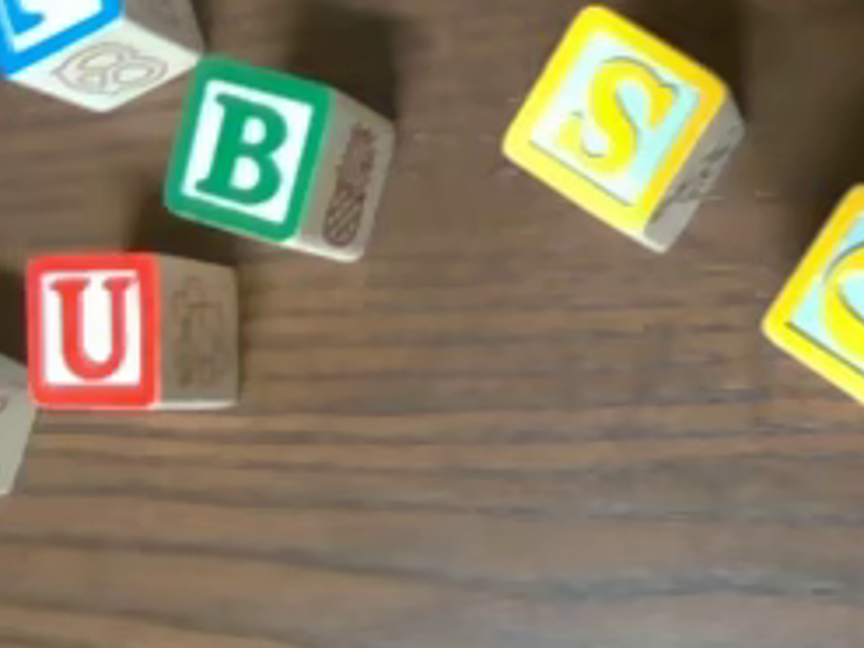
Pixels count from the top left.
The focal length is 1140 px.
The width of the red-lettered wooden cube at 134,313 is 40 mm.
